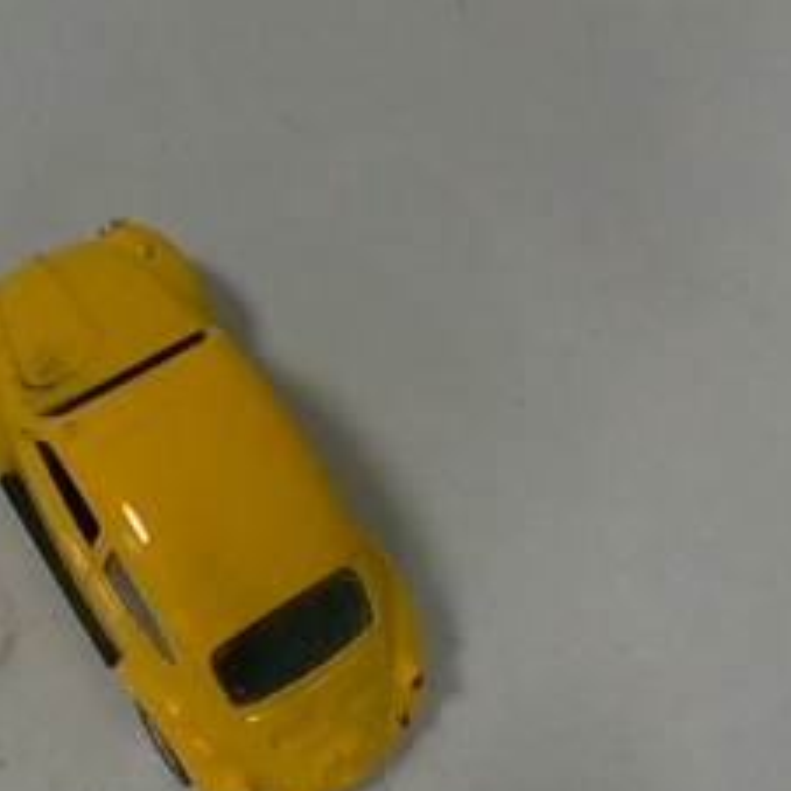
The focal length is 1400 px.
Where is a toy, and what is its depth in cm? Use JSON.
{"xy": [208, 558], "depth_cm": 20.7}
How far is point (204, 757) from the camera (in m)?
0.211
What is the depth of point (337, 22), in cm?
31.5
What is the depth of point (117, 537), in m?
0.208
